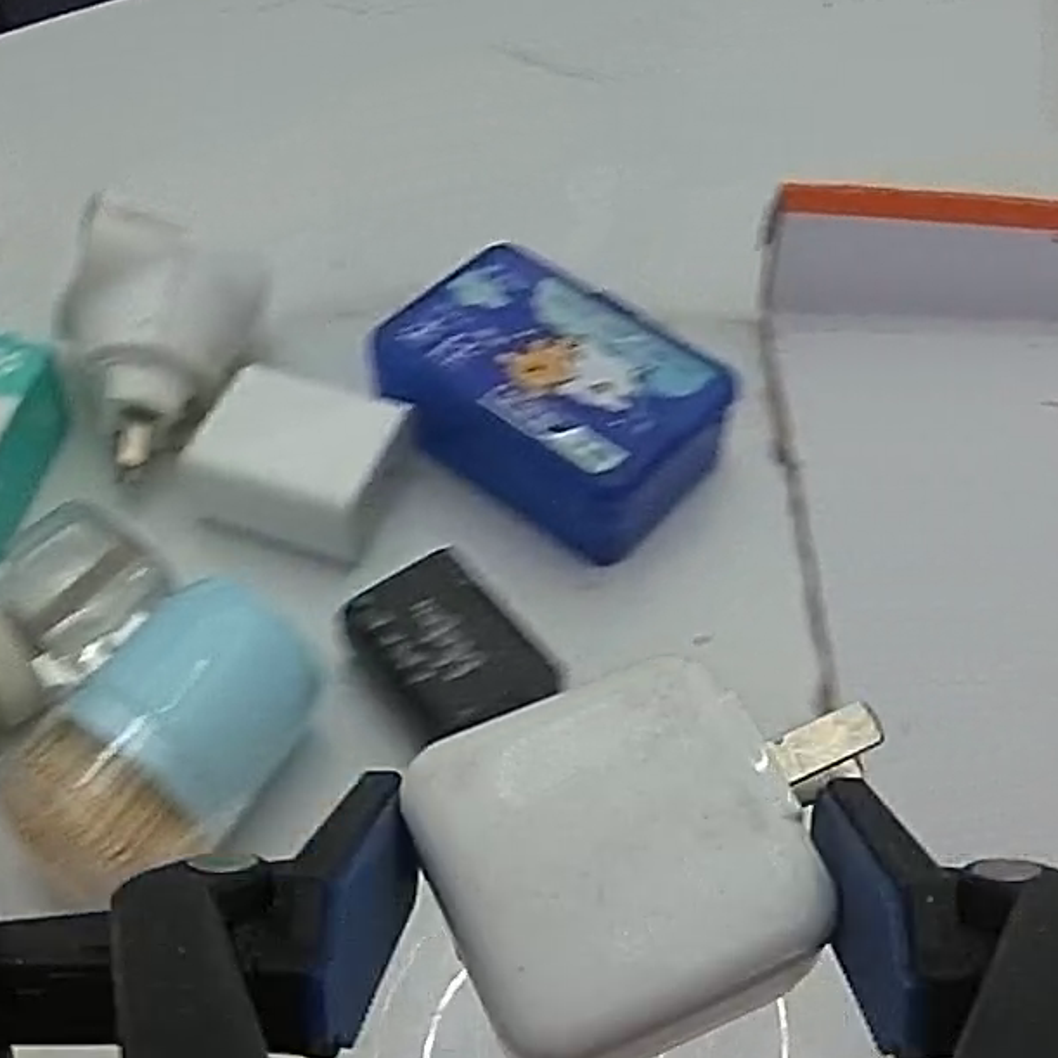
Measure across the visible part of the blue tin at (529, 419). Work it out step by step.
Real size ≈ 6.4 cm
Edge pixels: (484, 489), (610, 296)
Size in pixels = √((610 - 484)² + (489 - 296)²) = 230 px
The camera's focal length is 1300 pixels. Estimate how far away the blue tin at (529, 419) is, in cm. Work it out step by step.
Depth = focal length × real size / size in pixels = 1300 × 6.4 / 230 = 36.2 cm
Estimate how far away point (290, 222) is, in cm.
42.4
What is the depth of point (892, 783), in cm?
30.1
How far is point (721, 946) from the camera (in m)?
0.126
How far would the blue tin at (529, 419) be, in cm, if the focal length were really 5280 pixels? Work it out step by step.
Depth = focal length × real size / size in pixels = 5280 × 6.4 / 230 = 146.9 cm
